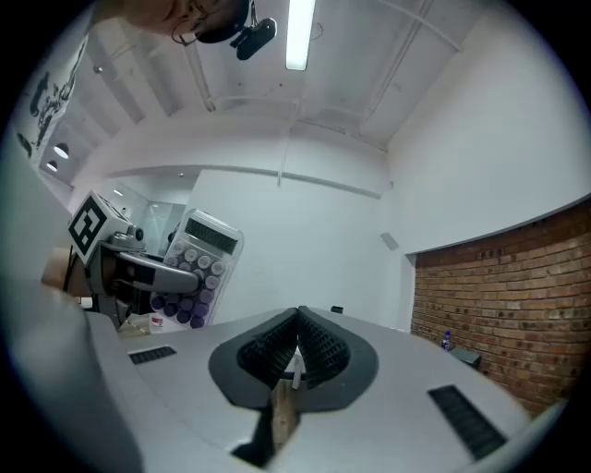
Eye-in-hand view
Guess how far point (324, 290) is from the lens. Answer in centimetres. 137.9 cm
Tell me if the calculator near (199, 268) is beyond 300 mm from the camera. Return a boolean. false
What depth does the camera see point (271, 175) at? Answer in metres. 1.655 m
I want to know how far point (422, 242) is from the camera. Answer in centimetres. 114.6 cm
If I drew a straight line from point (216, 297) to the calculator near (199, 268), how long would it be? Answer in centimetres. 4.4 cm
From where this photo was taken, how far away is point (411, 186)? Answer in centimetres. 135.7 cm
